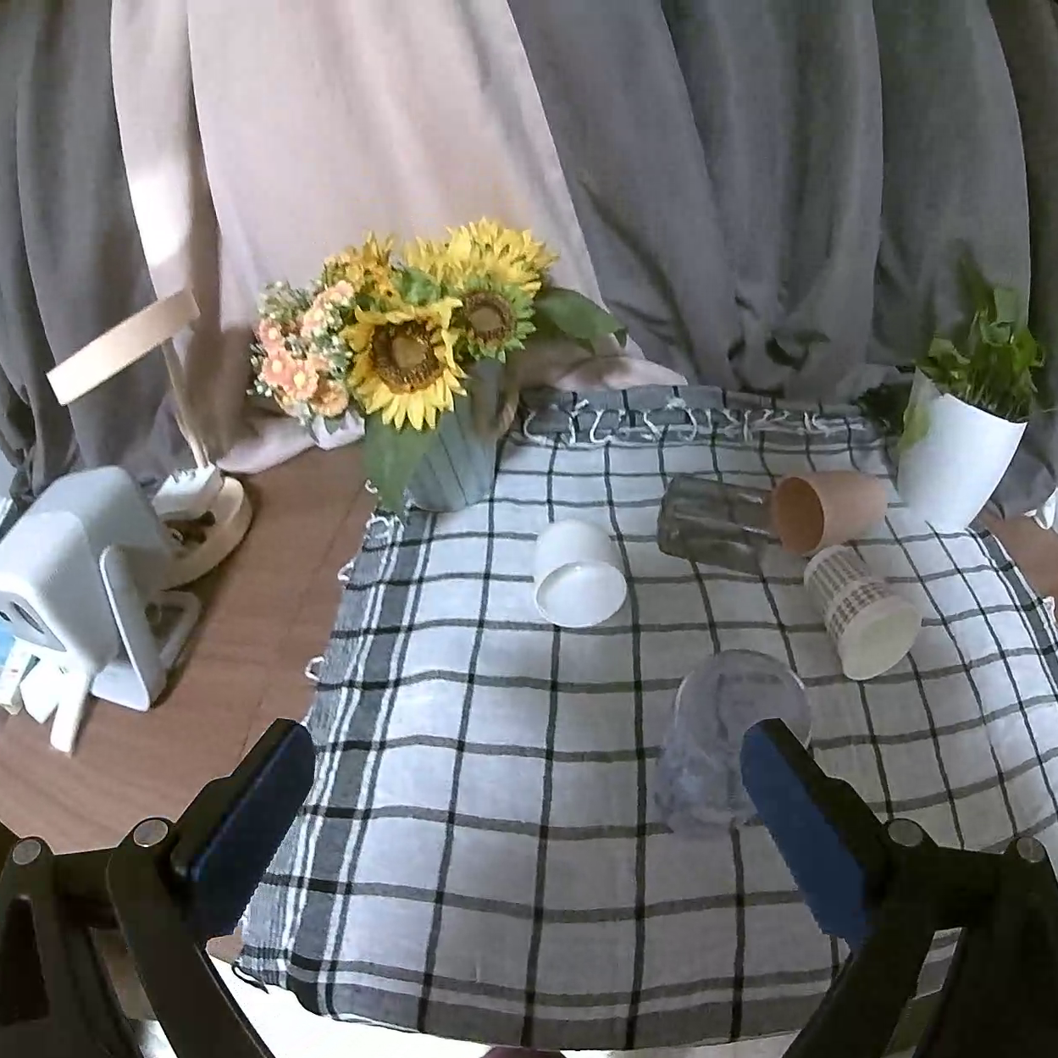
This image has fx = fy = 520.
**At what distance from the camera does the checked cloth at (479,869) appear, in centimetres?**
around 27.5 centimetres

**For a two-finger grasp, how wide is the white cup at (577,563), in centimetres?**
around 6.4 centimetres

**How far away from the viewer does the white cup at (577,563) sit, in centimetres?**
around 36.0 centimetres

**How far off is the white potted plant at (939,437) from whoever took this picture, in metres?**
around 0.380 metres

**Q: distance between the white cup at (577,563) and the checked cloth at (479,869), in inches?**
around 8.4 inches

